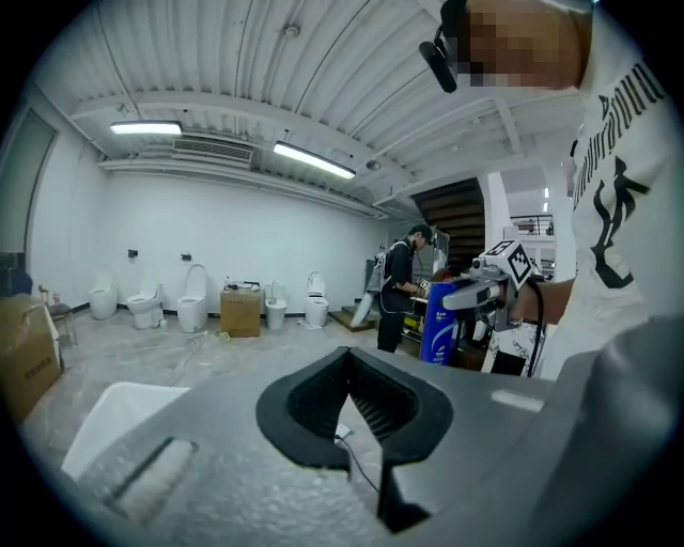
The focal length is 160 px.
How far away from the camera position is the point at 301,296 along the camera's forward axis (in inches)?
130.32

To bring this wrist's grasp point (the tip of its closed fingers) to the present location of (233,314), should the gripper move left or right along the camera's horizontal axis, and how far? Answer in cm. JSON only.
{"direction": "left", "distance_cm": 155.7}

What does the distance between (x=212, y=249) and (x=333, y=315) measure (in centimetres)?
275.7

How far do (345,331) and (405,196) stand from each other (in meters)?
2.845

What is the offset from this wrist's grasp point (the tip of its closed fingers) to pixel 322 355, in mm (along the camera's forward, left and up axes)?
(1881, 302, -1074)

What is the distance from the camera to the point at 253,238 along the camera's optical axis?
2741 mm

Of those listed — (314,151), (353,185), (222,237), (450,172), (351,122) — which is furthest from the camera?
(353,185)

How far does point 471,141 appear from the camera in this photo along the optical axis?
1396 millimetres

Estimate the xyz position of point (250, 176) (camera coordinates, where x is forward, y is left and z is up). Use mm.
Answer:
(2233, 1554, 1565)

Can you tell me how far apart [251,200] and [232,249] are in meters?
0.990

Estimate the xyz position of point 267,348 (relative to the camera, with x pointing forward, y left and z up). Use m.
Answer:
(1.907, 1.019, -1.042)

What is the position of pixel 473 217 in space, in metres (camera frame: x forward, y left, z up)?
(2.439, -2.407, 0.994)

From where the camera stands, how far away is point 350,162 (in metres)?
2.399

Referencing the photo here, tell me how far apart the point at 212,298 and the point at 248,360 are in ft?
5.261

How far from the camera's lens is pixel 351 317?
3.403 meters

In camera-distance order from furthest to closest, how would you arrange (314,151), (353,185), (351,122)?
(353,185), (314,151), (351,122)

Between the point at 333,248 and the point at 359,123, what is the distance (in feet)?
8.140

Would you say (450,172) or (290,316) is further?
(290,316)

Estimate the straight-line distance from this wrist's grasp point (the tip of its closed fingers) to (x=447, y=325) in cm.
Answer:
20.4

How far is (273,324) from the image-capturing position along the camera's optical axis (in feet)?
8.253

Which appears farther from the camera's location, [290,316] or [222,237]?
[290,316]

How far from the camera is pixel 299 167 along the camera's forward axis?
265.6cm

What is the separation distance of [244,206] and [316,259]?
1.784 meters

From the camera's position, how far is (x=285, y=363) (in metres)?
1.666

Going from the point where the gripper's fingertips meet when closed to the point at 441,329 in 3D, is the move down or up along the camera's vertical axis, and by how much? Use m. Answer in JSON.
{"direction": "down", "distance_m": 0.043}

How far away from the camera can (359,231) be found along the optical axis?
397.3 centimetres

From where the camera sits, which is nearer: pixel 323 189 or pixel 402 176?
pixel 402 176
